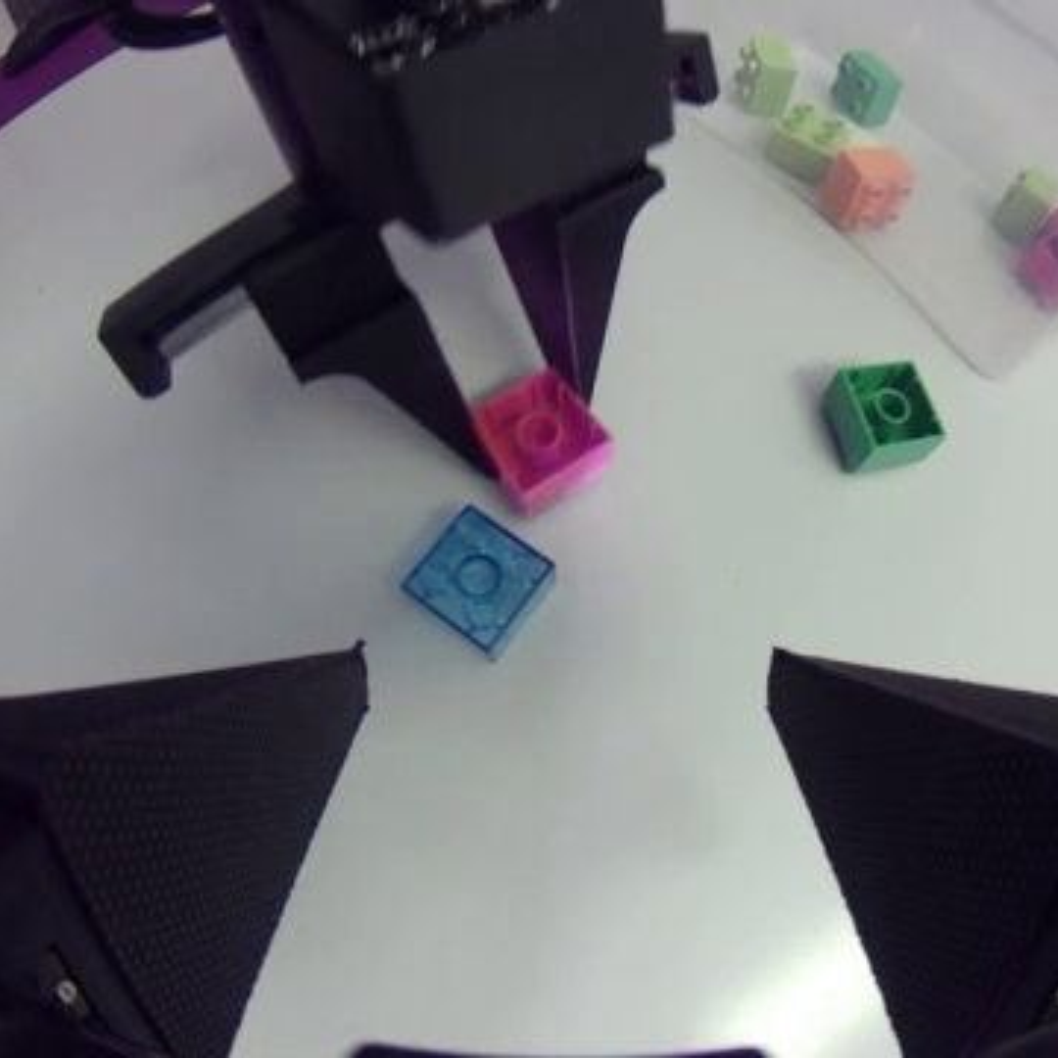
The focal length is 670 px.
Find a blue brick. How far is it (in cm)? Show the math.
Position in the image: (477, 577)
Edge pixels: (433, 543), (528, 617)
Size in the image = sqrt((528 - 433)^2 + (617 - 543)^2) = 120 px
True size ≈ 3.4 cm
Distance = focal length * true size / size in the image = 670 * 3.4 / 120 = 19.0 cm
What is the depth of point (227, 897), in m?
0.059
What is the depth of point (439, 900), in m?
0.162
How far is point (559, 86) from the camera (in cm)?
7.6
